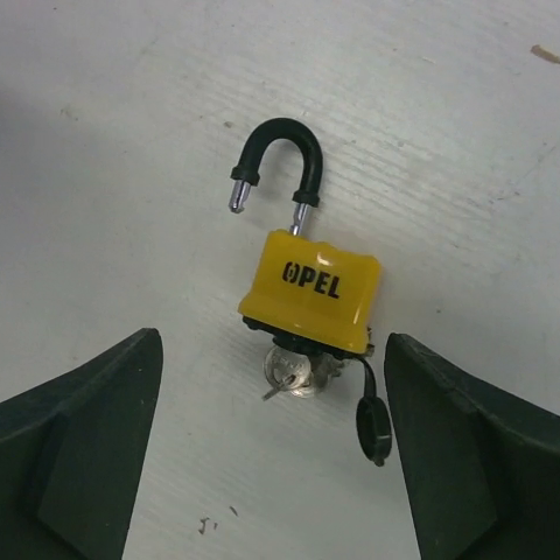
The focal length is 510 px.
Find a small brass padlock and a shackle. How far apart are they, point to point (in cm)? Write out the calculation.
Small brass padlock: pixel (308, 302), depth ≈ 18.4 cm
Shackle: pixel (280, 128), depth ≈ 20.0 cm
Offset across the image ≈ 6.9 cm
Depth offset = 20.0 − 18.4 = 1.6 cm
Total distance = √(offset across the image² + depth offset²) = √(6.9² + 1.6²) = 7.1 cm
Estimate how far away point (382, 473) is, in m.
0.211
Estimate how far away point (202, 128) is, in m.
0.211
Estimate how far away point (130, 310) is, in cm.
22.4
